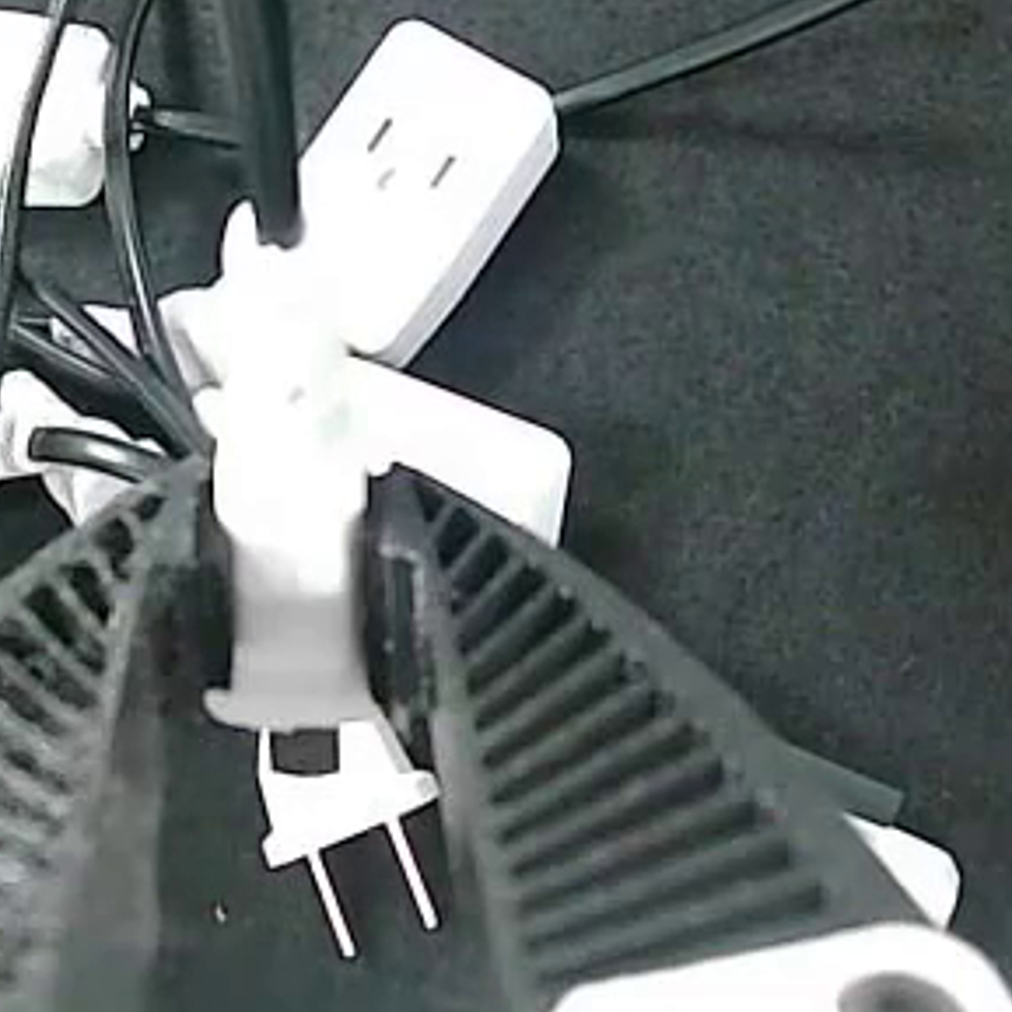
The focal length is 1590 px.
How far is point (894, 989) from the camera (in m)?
0.08
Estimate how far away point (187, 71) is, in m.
0.28
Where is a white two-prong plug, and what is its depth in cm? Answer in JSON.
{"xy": [372, 789], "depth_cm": 21.1}
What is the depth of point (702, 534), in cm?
22.8
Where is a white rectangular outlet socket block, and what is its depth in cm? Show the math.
Pixel: (435, 148)
Edges: (321, 134), (493, 249)
Size in pixels = sqrt((493 - 321)^2 + (249 - 134)^2) = 207 px
True size ≈ 3.2 cm
Depth = focal length * true size / size in pixels = 1590 * 3.2 / 207 = 24.6 cm
